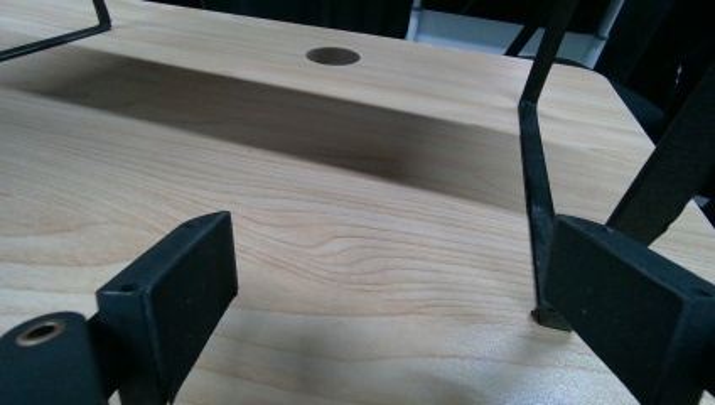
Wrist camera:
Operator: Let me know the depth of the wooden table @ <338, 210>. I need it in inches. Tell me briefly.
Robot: Estimated at 9 in.
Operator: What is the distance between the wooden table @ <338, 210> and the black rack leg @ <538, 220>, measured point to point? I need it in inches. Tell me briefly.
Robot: About 5 in apart.
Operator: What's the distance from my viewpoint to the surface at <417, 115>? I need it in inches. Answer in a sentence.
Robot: That's 13 in.
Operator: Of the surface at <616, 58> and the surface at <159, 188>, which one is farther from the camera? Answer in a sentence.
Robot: It would be the surface at <616, 58>.
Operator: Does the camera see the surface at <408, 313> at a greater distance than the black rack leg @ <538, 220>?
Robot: Nope
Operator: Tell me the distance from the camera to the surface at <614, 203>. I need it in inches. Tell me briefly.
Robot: 10 in or so.
